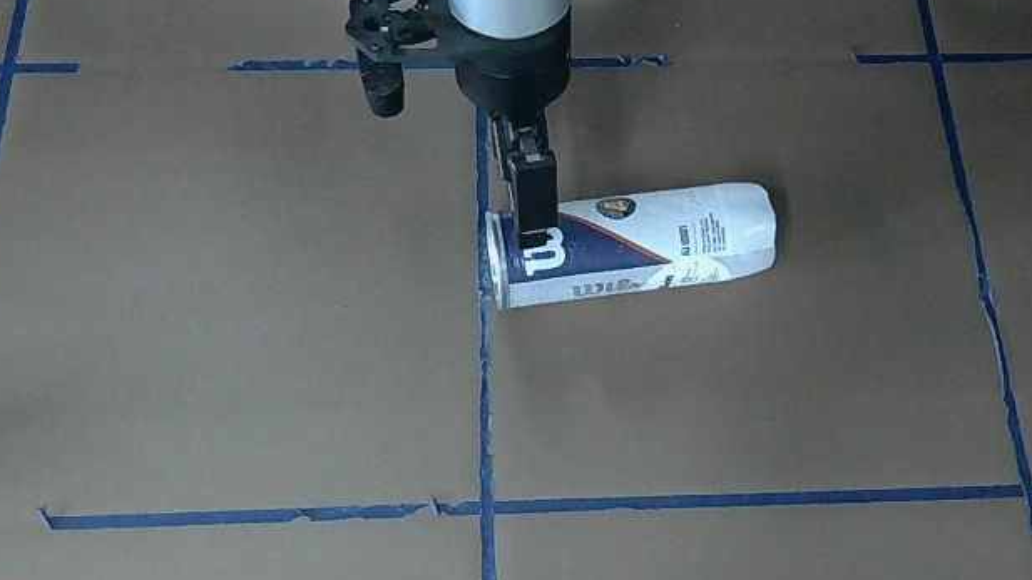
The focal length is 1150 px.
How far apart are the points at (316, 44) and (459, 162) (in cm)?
17.4
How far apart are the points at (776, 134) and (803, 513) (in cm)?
33.2
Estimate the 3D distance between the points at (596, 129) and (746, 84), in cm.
14.3
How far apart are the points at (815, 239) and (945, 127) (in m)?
0.171
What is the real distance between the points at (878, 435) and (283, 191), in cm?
50.7
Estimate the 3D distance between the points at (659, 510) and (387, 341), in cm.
24.3
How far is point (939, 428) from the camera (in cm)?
87.7
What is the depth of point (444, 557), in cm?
81.6
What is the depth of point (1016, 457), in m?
0.872
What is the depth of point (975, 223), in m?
0.957
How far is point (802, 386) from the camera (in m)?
0.885
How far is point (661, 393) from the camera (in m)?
0.877
